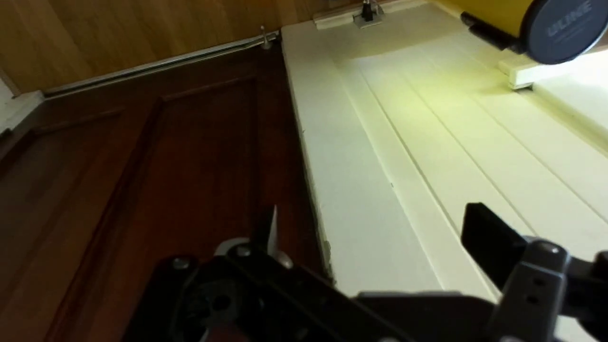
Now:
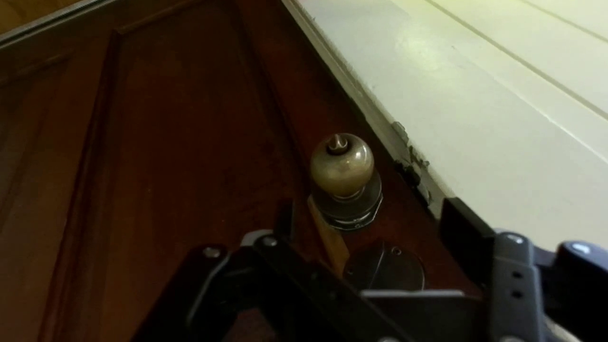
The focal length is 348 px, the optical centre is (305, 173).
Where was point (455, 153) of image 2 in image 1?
[355, 278]
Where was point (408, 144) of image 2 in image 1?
[329, 262]
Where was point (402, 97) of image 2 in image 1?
[338, 221]
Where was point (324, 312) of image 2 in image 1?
on the gripper
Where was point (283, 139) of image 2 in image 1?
[253, 229]
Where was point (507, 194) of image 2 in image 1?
hidden
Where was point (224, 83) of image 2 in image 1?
[227, 167]
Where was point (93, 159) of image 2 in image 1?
[112, 212]
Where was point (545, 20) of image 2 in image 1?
[470, 175]
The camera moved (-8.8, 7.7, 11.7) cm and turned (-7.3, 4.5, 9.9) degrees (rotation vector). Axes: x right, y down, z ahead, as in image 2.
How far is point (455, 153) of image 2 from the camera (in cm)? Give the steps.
In image 1: (355, 278)
Lens distortion: small
Corrected for the turn = (355, 278) rotated by (7.3, -4.5, -9.9) degrees = (339, 223)
Disparity in x = 339 - 455 = -116 px
Pixels from centre = 339 - 305 = 34 px
Depth = (focal length × move right - pixels from centre × move ahead) / disparity = (348 × (-8.8) - 34 × 11.7) / (-116) = (-3062.4 - 397.8) / (-116) = -3460.2 / (-116) = 29.8 cm
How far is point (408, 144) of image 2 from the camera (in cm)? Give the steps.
In image 1: (329, 262)
Lens distortion: small
Corrected for the turn = (329, 262) rotated by (7.3, -4.5, -9.9) degrees = (312, 213)
Disparity in x = 312 - 408 = -96 px
Pixels from centre = 312 - 305 = 7 px
Depth = (focal length × move right - pixels from centre × move ahead) / disparity = (348 × (-8.8) - 7 × 11.7) / (-96) = (-3062.4 - 81.9) / (-96) = -3144.3 / (-96) = 32.8 cm
